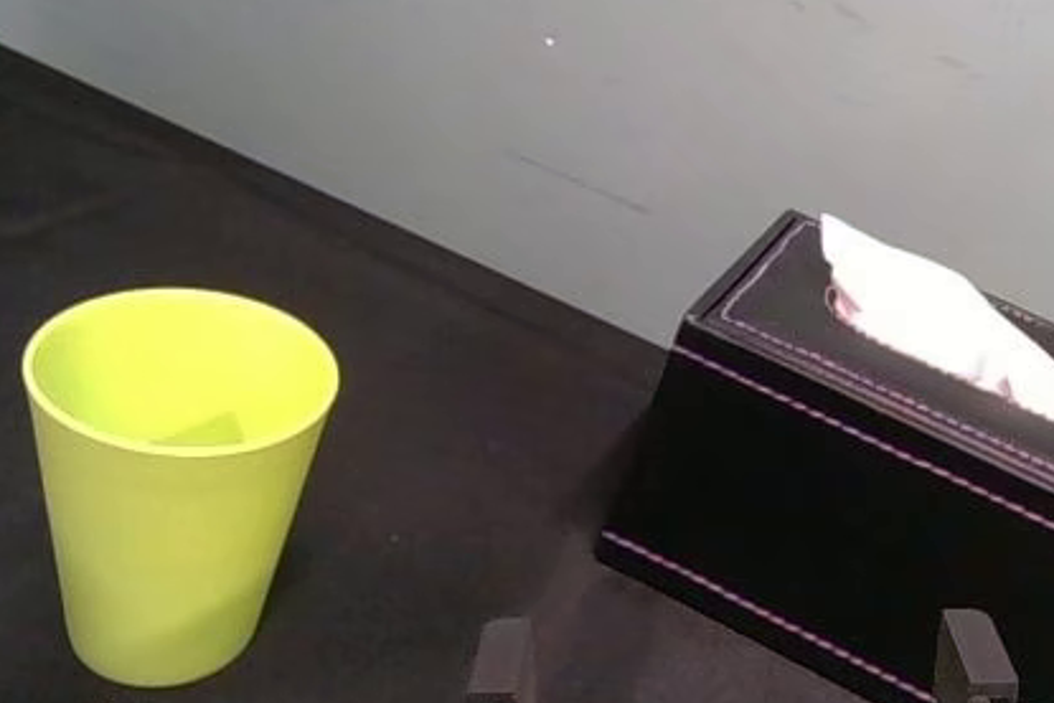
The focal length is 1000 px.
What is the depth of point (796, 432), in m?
0.29
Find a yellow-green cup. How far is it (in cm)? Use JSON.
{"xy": [181, 399], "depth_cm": 25.3}
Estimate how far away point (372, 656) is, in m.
0.27
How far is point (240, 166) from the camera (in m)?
0.49
